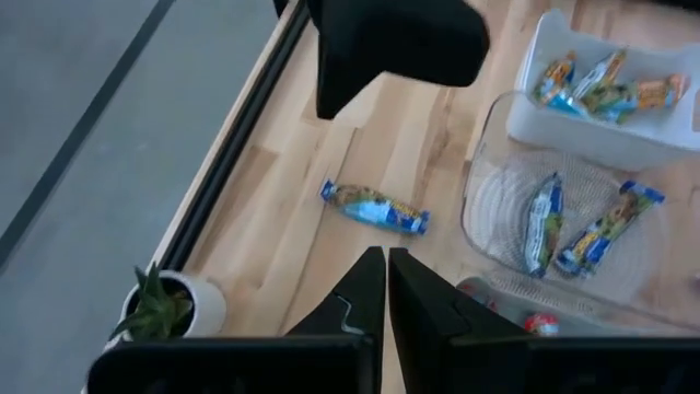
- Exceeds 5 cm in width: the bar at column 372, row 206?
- No.
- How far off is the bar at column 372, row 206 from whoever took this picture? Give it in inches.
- 16.1 in.
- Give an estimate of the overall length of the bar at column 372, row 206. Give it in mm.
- 130 mm.
